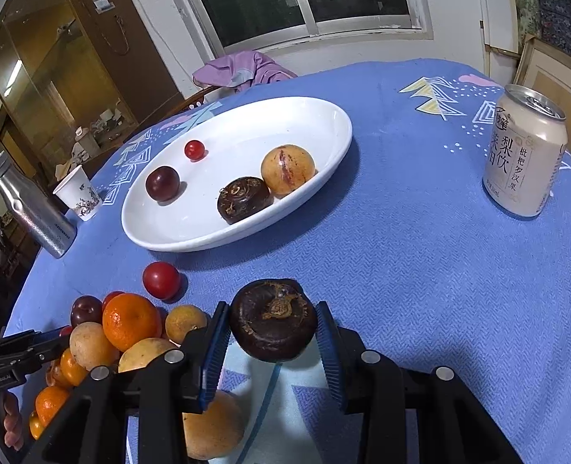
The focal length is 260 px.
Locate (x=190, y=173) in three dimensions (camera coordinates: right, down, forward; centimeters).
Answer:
(-11.8, -7.5, 30.2)

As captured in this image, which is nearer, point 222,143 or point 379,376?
point 379,376

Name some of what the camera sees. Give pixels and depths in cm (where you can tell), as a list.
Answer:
- small tomato (194, 149): 30.7 cm
- drink can (524, 151)
- dark brown round fruit (273, 320): 10.8 cm
- plum (163, 183): 25.1 cm
- white oval plate (305, 118): 28.4 cm
- yellow fruit (287, 170): 19.0 cm

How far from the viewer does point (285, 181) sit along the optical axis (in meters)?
0.193

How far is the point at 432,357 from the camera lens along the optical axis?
11.1 cm

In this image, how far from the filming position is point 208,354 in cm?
7.7

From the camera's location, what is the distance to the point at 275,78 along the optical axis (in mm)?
791

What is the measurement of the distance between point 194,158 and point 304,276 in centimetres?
23.2

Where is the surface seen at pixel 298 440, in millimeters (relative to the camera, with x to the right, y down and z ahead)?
(9, 109, 102)

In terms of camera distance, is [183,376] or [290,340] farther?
[290,340]

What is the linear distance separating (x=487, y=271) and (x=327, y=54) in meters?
1.266

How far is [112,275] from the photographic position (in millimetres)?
234

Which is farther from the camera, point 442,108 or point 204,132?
point 204,132

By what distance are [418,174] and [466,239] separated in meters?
0.077

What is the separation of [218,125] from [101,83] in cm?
108.6

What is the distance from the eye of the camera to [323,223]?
19.6 cm

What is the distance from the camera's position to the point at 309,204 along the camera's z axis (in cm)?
21.3

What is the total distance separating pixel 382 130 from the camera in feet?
0.840
